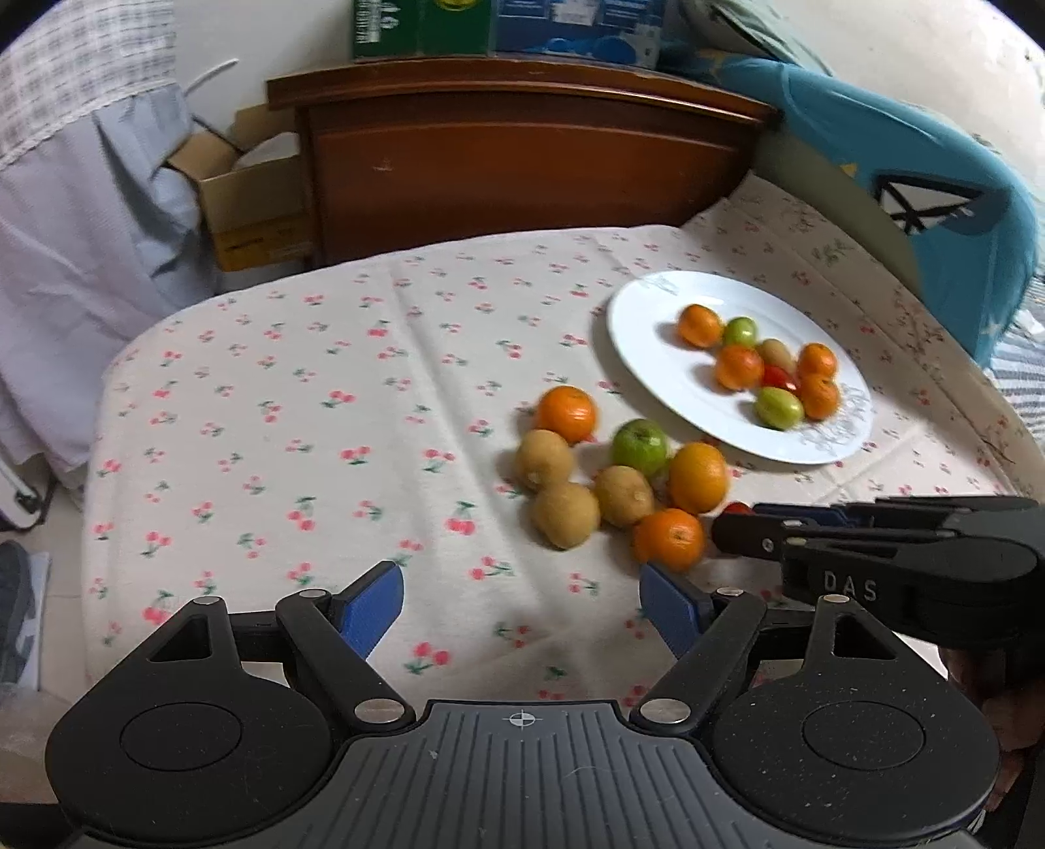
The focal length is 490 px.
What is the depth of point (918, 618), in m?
0.091
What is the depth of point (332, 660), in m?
0.072
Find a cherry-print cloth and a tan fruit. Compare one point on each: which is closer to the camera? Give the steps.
Cherry-print cloth: at (292, 434), depth ≈ 24.4 cm
Tan fruit: at (622, 488), depth ≈ 21.4 cm
Compare the depths: 21.4 < 24.4
Answer: tan fruit
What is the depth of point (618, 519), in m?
0.214
